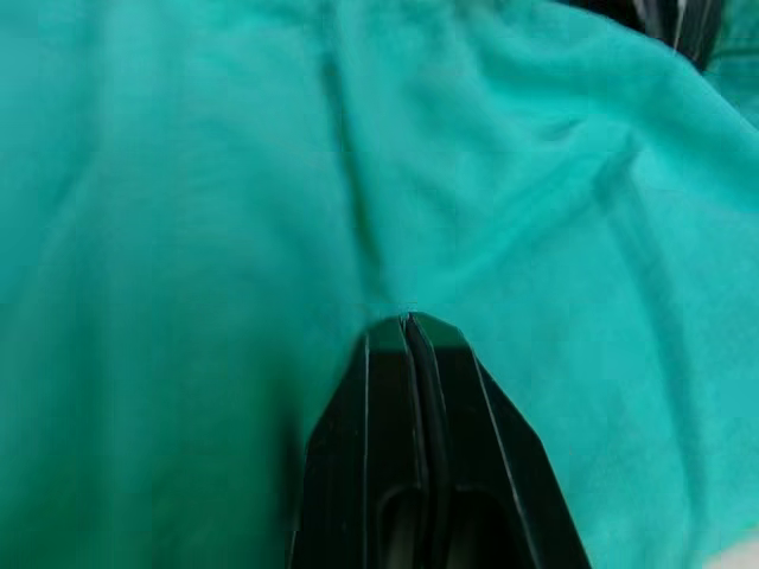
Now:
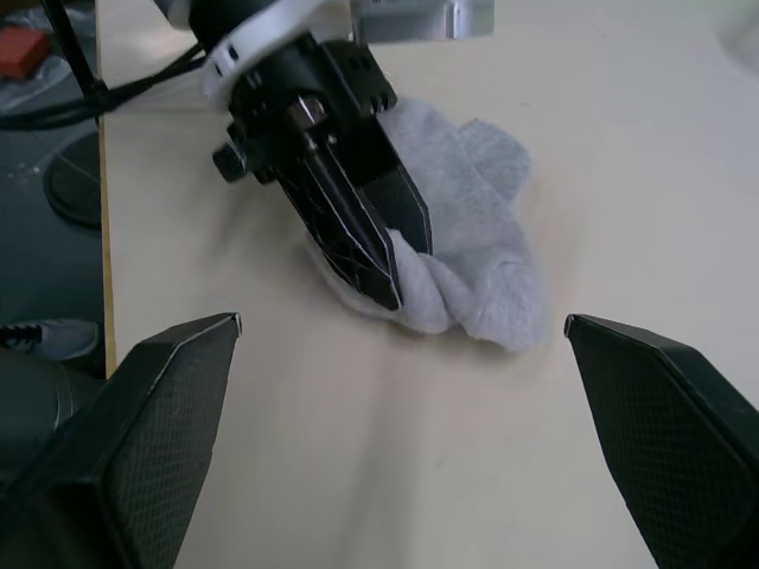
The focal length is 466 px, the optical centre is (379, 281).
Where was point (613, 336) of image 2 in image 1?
on the gripper
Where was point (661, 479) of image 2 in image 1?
on the gripper
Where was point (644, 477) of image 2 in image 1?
on the gripper
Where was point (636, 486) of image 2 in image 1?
on the gripper
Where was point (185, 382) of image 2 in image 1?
on the gripper
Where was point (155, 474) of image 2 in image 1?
on the gripper
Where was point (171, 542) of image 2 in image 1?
on the gripper
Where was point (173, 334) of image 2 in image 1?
on the gripper
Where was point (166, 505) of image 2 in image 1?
on the gripper
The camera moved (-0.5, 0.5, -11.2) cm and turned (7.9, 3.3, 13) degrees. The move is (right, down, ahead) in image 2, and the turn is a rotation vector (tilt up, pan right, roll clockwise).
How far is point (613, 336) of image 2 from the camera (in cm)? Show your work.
Match in image 1: it moves with the camera, so can't triangulate
Depth by eye ≈ 8.5 cm
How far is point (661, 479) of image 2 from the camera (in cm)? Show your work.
Match in image 1: it moves with the camera, so can't triangulate
Depth by eye ≈ 6.9 cm
